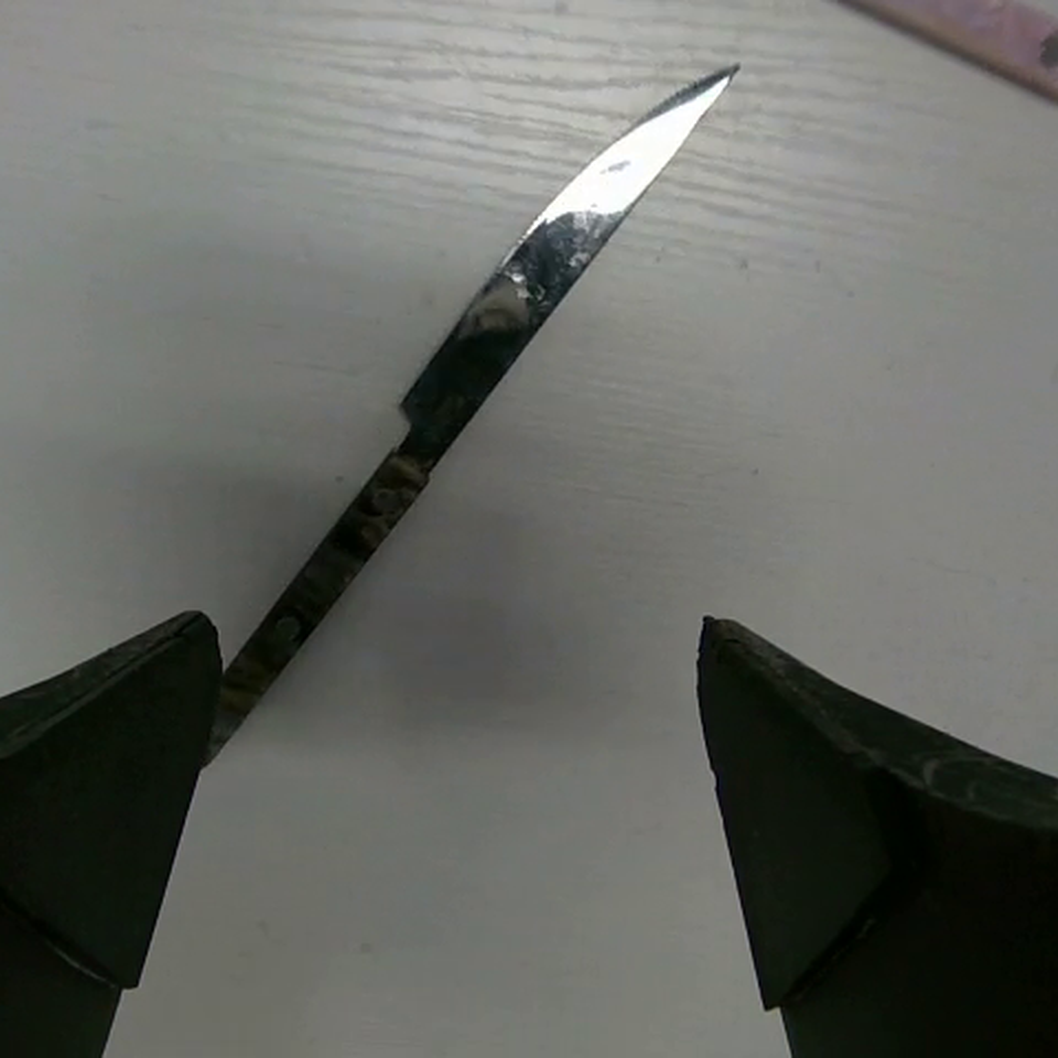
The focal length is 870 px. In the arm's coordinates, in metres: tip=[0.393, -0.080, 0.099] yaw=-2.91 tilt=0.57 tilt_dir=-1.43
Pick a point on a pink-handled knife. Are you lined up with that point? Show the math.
Pink-handled knife: at (997, 36)
Going straight down, the gripper lands at: (450, 502)
Offset right in the picture ~ 0.122 m
Offset up in the picture ~ 0.110 m
Picture right, in the arm's axes = (cos(yaw), sin(yaw)) = (cos(-2.91), sin(-2.91)) = (-0.973, -0.230)
Picture up, in the arm's axes = (-sin(yaw), cos(yaw)) = (0.230, -0.973)
Move = offset right * picture right + offset up * picture up = 0.122 * (-0.973, -0.230) + 0.110 * (0.230, -0.973) = (-0.093, -0.135) m
Goal = tip + move = (0.393, -0.080) + (-0.093, -0.135) = (0.300, -0.215) m
Distance to move = sqrt((-0.093)**2 + (-0.135)**2) = 0.164 m
Lined up (within 0.02 m)? 0.164 >= 0.02, so no
